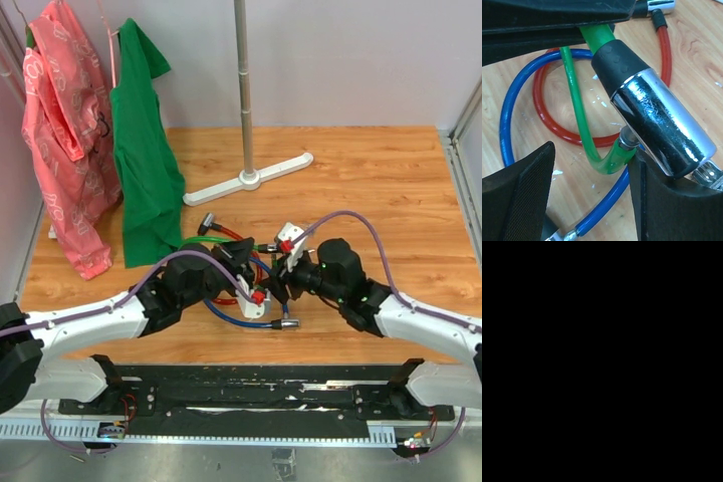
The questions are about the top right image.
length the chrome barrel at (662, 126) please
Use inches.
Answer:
I'd guess 1.4 inches.
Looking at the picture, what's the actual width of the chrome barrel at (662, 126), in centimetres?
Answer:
I'd estimate 1.9 centimetres.
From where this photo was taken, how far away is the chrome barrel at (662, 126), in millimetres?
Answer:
Looks like 70 millimetres.
